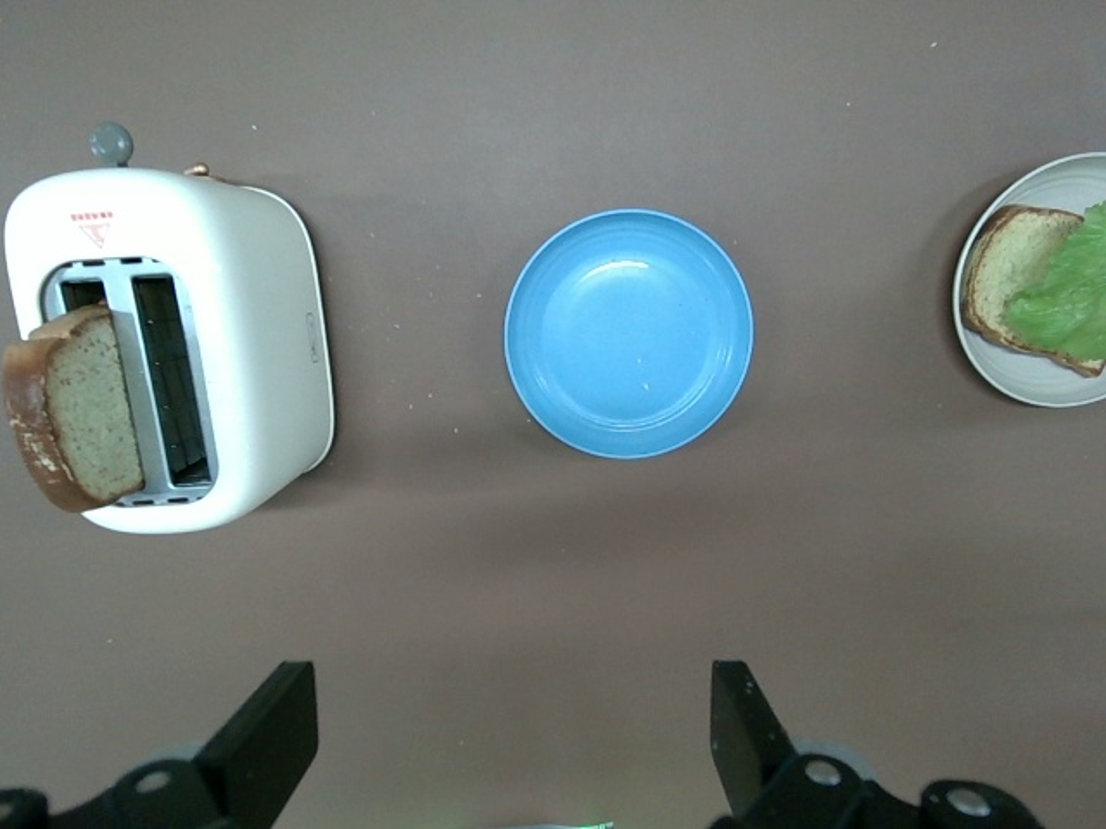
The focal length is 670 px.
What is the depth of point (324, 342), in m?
0.534
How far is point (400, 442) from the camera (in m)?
0.573
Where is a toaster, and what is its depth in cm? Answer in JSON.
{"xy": [197, 259], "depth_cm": 38.4}
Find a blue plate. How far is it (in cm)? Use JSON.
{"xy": [628, 332], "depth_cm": 54.8}
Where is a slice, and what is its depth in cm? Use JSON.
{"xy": [66, 401], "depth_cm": 34.8}
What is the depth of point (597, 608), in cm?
60.9
